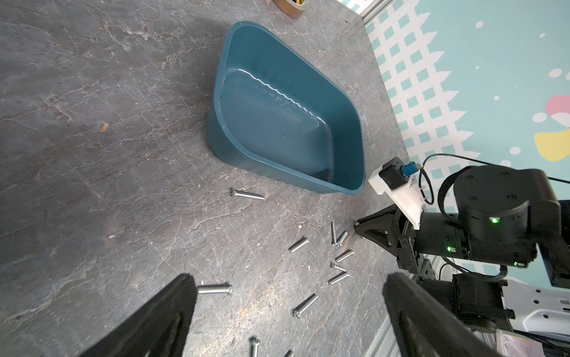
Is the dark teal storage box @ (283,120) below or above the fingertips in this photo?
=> Above.
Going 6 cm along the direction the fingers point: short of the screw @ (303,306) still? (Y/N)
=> Y.
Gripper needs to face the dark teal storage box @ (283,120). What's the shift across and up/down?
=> Left 0.5 cm, up 1.5 cm.
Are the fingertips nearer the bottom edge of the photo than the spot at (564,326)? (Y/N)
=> N.
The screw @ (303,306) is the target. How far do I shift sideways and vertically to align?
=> Right 2.1 cm, down 16.9 cm.
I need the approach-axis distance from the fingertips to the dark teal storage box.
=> 25.1 cm.
